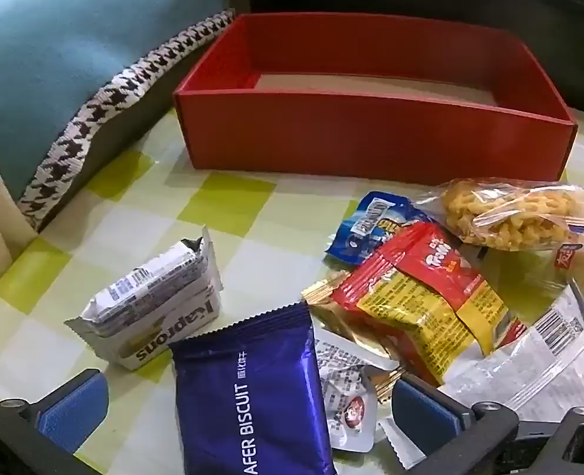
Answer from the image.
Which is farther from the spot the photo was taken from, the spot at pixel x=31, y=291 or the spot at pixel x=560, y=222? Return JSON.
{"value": "spot at pixel x=31, y=291"}
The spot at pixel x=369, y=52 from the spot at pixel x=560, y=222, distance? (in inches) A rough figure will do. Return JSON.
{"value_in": 11}
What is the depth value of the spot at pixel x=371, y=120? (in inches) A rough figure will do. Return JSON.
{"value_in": 11}
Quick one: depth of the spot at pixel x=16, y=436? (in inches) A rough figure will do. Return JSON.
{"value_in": 3}
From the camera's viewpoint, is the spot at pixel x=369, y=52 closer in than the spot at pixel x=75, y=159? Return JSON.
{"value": false}
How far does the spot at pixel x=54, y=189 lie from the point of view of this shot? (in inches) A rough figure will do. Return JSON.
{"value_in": 10}
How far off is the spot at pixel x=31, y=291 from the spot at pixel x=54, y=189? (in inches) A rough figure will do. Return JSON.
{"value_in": 3}
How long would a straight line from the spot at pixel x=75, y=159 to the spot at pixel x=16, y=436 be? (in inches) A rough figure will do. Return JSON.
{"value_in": 9}
